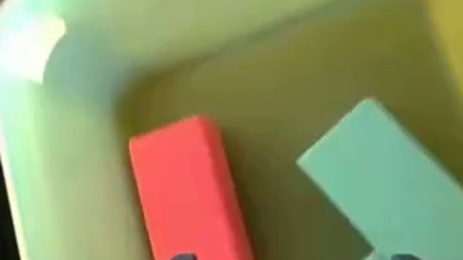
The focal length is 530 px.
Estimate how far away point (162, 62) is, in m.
0.189
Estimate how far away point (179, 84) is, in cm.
19.6
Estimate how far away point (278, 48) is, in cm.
18.8
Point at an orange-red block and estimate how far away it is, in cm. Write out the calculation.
Pixel: (179, 165)
Endpoints: (146, 225), (236, 201)
Apparent span = √((236 − 146)² + (225 − 201)²) = 93 px
Real span ≈ 3.0 cm
Depth = focal length × real span / apparent span = 530 × 3.0 / 93 = 17.1 cm
